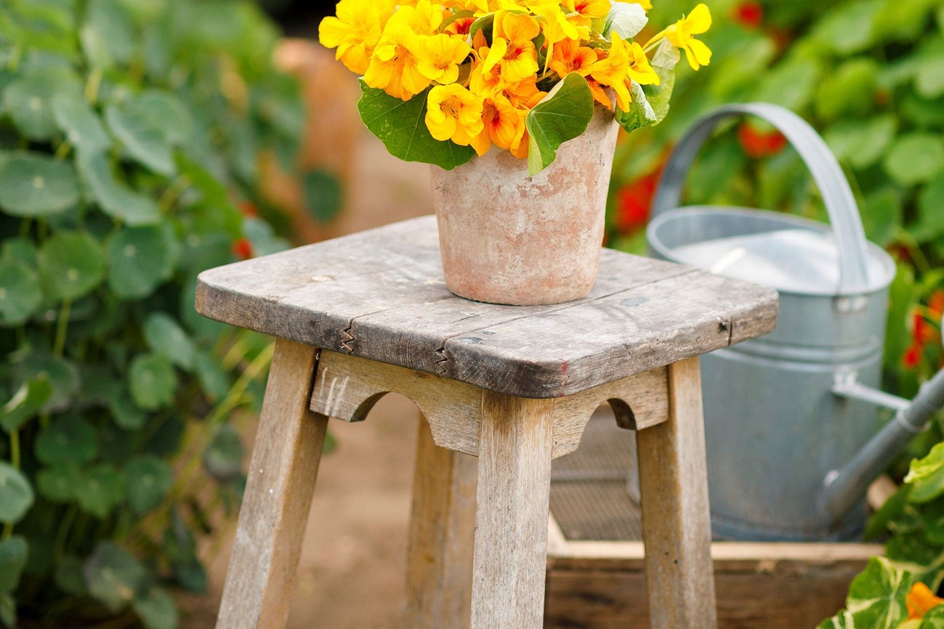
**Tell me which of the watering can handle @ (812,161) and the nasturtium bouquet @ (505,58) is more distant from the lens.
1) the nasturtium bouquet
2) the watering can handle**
2) the watering can handle

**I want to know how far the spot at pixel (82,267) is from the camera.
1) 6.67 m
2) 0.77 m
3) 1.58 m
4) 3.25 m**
3) 1.58 m

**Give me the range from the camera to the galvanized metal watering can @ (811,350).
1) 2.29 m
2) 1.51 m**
2) 1.51 m

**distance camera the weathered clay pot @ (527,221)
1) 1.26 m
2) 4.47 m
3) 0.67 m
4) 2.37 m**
1) 1.26 m

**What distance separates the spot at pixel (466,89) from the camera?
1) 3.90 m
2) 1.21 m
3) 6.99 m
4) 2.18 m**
2) 1.21 m

